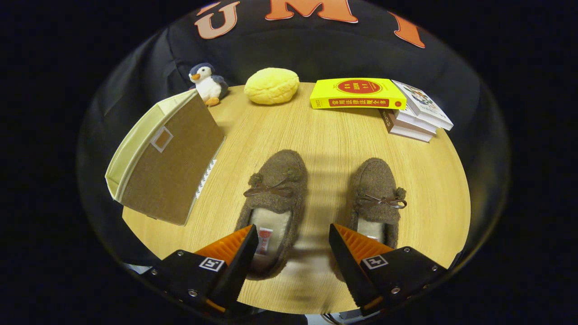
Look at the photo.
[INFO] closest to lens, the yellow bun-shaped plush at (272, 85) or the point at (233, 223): point at (233, 223)
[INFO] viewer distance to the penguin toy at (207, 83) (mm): 386
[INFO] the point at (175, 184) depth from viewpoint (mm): 210
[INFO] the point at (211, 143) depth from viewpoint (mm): 300
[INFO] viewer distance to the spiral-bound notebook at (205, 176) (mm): 295
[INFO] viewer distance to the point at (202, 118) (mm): 248
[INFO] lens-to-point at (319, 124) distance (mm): 355
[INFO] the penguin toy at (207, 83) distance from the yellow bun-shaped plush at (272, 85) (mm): 277
